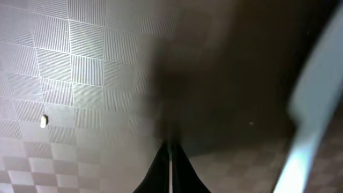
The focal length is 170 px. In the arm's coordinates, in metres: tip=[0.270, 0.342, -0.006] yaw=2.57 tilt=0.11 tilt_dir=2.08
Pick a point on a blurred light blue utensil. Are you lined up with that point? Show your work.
Blurred light blue utensil: pixel (313, 102)
Spot straight below the gripper: (169, 159)
Gap right in the image ~ 0.070 m
Gap up in the image ~ 0.033 m
Image right, in the arm's axes = (cos(yaw), sin(yaw)) = (cos(2.57), sin(2.57)) = (-0.841, 0.541)
Image up, in the arm's axes = (-sin(yaw), cos(yaw)) = (-0.541, -0.841)
Move = gap right * image right + gap up * image up = 0.070 * (-0.841, 0.541) + 0.033 * (-0.541, -0.841) = (-0.077, 0.010) m
Goal = tip + move = (0.270, 0.342) + (-0.077, 0.010) = (0.193, 0.352) m
Length of the move = sqrt((-0.077)**2 + 0.010**2) = 0.078 m
Lined up (within 0.02 m)? 0.078 >= 0.02, so no
